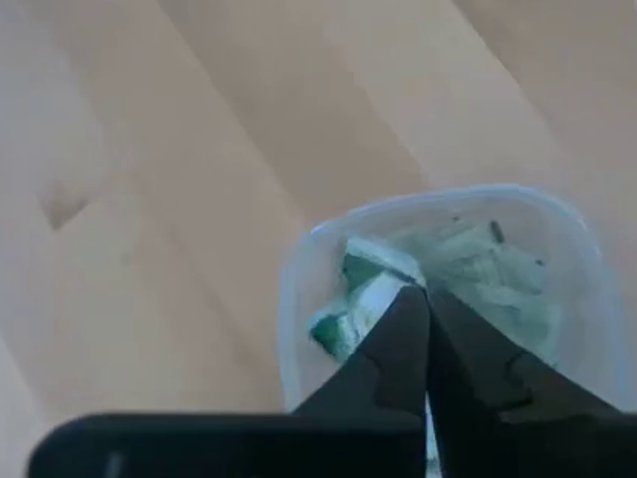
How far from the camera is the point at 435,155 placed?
17.1 cm

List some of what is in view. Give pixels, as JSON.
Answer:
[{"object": "clear cup", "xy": [573, 225]}, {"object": "green-and-white sachet", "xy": [352, 290]}]

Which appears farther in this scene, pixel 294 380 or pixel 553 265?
pixel 294 380

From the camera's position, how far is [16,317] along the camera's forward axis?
0.22 metres

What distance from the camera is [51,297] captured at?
219 millimetres

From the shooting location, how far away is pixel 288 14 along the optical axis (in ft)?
0.61

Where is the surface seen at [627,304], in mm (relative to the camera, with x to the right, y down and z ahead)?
(101, 21, 152)

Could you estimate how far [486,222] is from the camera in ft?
0.52

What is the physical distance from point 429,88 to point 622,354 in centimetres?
11.1

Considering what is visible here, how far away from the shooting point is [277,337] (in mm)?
189

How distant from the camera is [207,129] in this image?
197mm

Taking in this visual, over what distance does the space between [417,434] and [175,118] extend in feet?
0.62

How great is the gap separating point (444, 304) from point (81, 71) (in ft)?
0.63

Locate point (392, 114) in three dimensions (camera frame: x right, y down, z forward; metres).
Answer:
(0.027, -0.045, 0.176)

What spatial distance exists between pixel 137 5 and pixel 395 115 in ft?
0.39

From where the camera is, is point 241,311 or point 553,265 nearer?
point 553,265

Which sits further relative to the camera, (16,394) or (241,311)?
(16,394)

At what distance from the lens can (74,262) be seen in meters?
0.21
